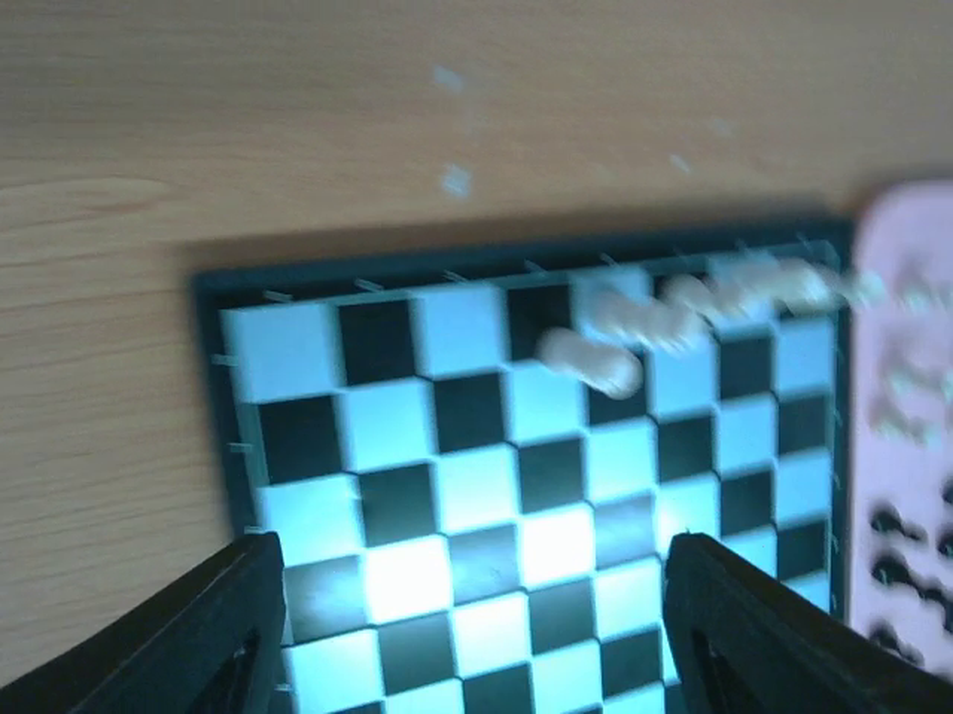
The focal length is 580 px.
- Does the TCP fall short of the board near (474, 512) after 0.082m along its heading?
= yes
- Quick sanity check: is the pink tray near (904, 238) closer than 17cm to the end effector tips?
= no
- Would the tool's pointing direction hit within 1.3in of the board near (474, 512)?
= no
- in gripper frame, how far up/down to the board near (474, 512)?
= down 0.081m
